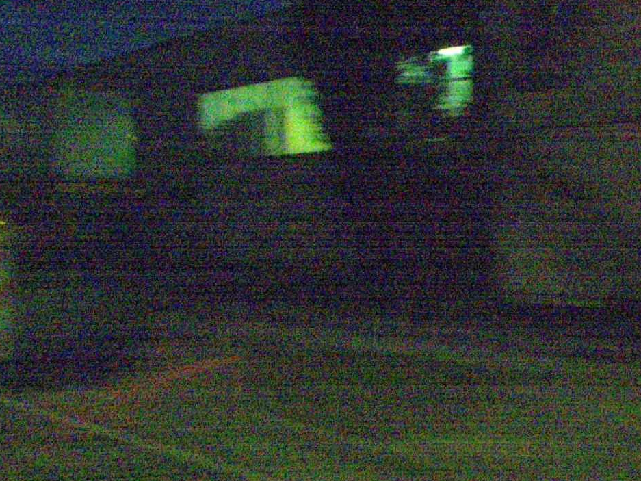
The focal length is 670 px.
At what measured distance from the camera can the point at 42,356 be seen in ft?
29.0

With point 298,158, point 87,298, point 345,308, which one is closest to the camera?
point 87,298

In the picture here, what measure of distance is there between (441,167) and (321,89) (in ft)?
11.7

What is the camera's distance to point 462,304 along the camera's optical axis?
11.4 m

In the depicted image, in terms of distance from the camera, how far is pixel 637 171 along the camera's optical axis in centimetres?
878

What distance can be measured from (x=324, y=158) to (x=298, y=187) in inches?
51.9

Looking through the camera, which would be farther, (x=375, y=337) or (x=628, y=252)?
(x=375, y=337)

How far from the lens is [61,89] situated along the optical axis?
21543 mm

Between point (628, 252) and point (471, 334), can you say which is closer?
point (628, 252)

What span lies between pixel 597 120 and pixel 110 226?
683 inches

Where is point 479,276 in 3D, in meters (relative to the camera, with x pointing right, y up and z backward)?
(3.14, -0.69, -13.07)

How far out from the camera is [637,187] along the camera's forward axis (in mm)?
8794

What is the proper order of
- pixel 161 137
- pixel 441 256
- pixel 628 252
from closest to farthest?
pixel 628 252 < pixel 441 256 < pixel 161 137

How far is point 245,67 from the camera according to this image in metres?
22.5

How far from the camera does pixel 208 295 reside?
1342 centimetres

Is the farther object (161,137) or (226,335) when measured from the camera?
(161,137)

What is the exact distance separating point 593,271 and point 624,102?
240 cm

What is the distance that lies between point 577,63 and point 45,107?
17.4 meters

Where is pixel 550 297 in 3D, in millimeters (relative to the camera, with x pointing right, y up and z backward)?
(3444, -849, -9738)

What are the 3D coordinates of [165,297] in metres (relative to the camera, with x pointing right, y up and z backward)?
(-2.93, -1.05, -13.85)

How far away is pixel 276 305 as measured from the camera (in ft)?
39.7

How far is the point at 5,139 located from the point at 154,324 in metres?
15.4

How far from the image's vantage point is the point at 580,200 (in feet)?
30.4
